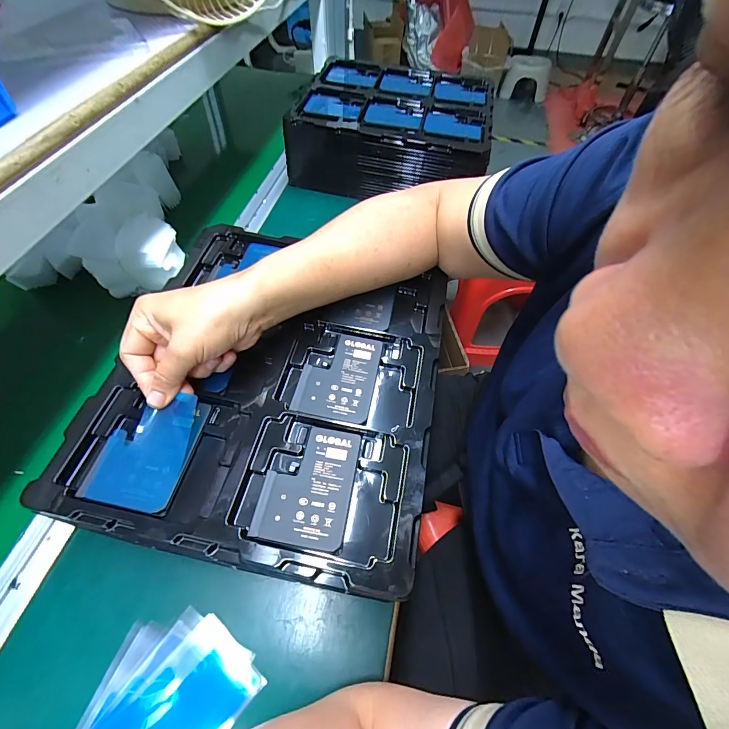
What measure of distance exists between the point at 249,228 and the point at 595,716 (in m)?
0.641

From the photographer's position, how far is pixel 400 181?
597 millimetres

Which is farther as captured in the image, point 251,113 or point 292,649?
point 251,113

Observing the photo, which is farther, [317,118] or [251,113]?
[251,113]

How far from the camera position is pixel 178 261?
50.5 cm

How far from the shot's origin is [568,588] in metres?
0.225

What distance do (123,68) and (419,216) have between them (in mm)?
339

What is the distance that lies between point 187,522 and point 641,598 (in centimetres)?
26.7

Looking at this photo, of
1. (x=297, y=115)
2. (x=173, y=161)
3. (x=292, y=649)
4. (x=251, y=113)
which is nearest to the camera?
(x=292, y=649)

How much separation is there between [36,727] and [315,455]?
0.280 m

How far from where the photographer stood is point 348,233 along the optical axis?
0.335m

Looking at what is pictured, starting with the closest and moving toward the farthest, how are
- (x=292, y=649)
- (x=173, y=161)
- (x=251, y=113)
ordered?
(x=292, y=649) < (x=173, y=161) < (x=251, y=113)

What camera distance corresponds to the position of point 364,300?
37.8 centimetres

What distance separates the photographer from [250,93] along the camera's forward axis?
87.8 centimetres

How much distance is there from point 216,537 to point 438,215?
33.0cm

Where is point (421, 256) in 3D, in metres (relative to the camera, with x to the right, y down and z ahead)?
(0.056, -0.107, 0.363)

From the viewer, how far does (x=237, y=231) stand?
0.418 m

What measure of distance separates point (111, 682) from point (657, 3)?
2900 mm

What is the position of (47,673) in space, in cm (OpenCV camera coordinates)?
(-24.8, 24.2, 28.8)

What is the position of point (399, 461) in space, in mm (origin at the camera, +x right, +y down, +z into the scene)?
(28, 77, 293)

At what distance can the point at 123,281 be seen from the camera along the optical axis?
1.567 feet

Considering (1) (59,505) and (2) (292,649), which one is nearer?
(1) (59,505)

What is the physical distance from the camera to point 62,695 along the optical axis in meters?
0.281
